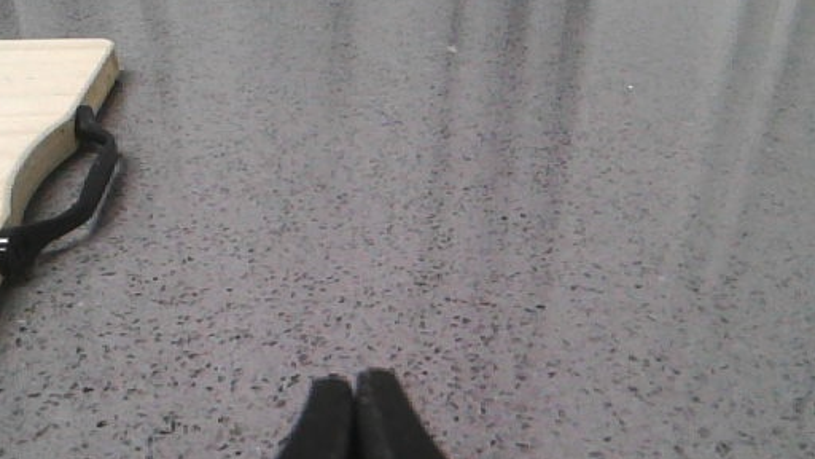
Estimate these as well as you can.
**Question:** Tell me the sideways distance I'd have to cover to line up with the black handle at pixel (x=18, y=244). (in centimetres) Round it. Just the number. Positive means right.
**Answer:** -11

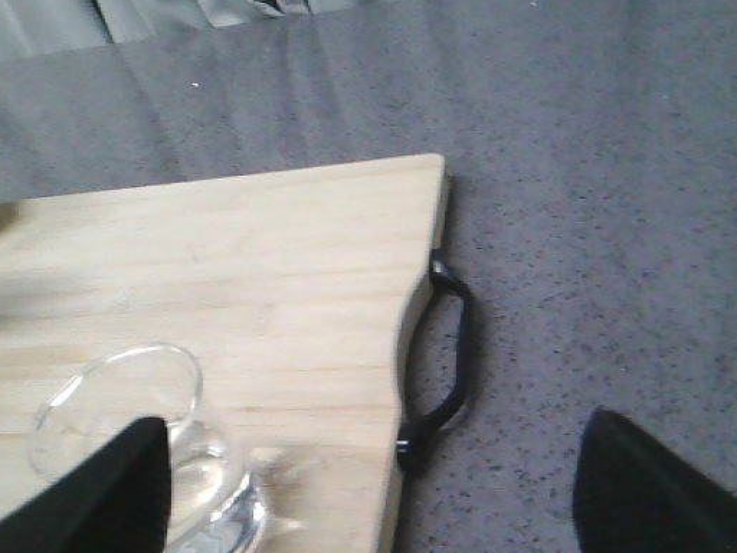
**Question:** Tell me the sideways distance I'd have to cover to line up with the black handle. (in centimetres) Round it. Just the number. Positive means right.
**Answer:** 1

